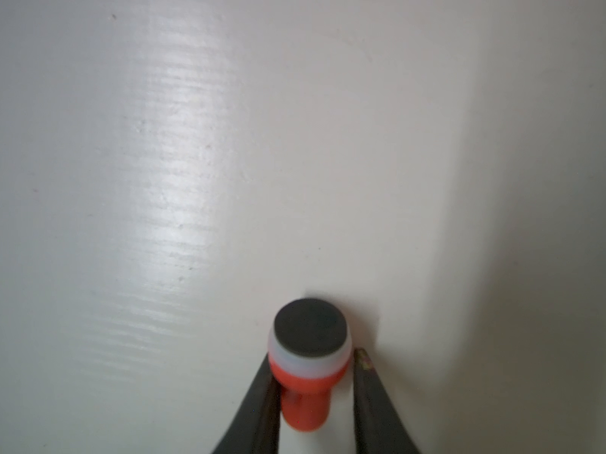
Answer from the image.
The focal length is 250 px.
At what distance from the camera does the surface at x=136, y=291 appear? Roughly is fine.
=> Maybe 97 millimeters.
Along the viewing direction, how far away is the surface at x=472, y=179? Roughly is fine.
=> I'd say 80 millimeters.
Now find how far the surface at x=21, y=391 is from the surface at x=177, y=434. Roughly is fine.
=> About 63 millimeters apart.
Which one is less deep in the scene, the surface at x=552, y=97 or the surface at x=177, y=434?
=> That's the surface at x=552, y=97.
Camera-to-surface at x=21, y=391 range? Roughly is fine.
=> The camera is 110 millimeters from the surface at x=21, y=391.
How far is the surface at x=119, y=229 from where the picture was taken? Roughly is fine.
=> I'd estimate 93 millimeters.
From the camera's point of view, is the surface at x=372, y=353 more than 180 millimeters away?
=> nope
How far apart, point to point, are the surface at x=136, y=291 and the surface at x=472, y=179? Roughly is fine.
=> It comes to 123 millimeters.
